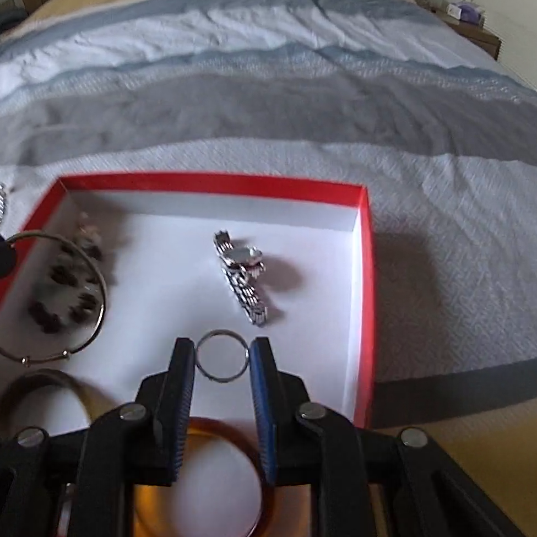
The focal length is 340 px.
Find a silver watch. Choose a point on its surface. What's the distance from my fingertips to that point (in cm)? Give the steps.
Where the fingertips would meet: at (225, 352), depth ≈ 12.9 cm
Silver watch: at (241, 262), depth ≈ 18.5 cm
Forward = object depth − fingertip depth = 18.5 − 12.9 = 5.6 cm
Right of the fingertips ≈ 0.9 cm
Down from the fingertips ≈ -3.5 cm
Distance = √(forward² + right² + down²) = √(5.6² + 0.9² + (-3.5)²) = 6.7 cm
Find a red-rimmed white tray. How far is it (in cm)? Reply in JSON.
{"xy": [158, 222], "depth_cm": 22.1}
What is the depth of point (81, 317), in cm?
18.8
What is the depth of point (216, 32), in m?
0.481
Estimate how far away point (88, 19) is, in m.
0.785
